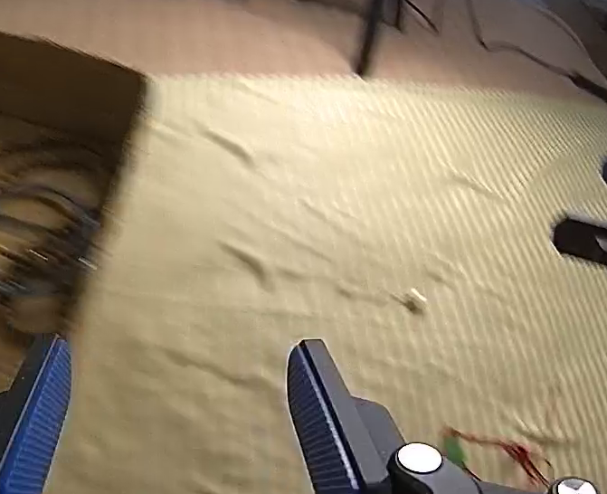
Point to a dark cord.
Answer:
[29,236]

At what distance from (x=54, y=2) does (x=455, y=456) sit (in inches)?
18.04

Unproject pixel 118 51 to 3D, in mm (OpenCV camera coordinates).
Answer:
(-139, -152, 396)

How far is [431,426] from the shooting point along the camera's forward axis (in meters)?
0.290

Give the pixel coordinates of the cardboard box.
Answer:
(115,182)

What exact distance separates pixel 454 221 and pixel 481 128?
133 mm

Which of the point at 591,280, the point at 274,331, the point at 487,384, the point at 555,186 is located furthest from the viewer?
the point at 555,186

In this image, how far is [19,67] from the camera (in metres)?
0.285

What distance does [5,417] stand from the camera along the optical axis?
79mm

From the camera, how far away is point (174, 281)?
0.292 meters

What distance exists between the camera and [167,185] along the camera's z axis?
32.9 cm

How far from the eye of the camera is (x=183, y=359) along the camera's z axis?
0.268 metres

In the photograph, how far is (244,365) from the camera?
0.910 feet

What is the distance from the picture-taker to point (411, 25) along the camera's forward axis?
56.9 cm

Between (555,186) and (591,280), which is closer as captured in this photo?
(591,280)

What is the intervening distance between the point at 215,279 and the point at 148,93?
10.7 cm

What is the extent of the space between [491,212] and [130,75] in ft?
0.908

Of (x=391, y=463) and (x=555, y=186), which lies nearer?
(x=391, y=463)

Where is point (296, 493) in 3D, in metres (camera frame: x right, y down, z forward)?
(0.001, 0.117, 0.249)
